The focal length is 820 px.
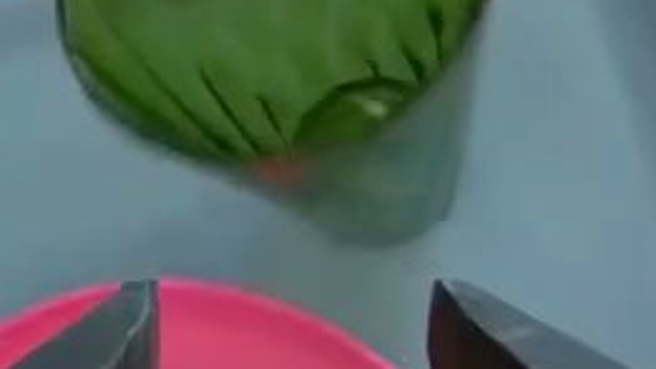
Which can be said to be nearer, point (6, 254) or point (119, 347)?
point (119, 347)

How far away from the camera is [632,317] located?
0.277m

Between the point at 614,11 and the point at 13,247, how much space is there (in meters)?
0.249

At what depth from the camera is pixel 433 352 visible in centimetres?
10.8

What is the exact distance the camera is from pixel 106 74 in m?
0.170

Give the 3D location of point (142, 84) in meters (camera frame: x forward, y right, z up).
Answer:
(0.181, -0.042, 0.023)

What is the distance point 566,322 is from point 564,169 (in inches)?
2.08

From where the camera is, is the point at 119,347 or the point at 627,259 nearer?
the point at 119,347

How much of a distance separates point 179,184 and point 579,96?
15.2cm

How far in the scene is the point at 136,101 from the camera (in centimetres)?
17.6

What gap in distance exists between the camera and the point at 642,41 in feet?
0.981

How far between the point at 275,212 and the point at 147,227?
53mm

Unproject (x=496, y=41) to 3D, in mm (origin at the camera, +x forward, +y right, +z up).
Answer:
(311, 61, 53)

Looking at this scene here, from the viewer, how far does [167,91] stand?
189 millimetres

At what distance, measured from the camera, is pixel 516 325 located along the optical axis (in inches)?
3.68

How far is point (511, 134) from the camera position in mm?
301

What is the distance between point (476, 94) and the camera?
307mm

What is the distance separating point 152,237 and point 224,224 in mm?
30

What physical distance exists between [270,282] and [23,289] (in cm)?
10.4

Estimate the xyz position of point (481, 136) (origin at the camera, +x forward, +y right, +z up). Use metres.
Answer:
(0.303, 0.054, 0.017)
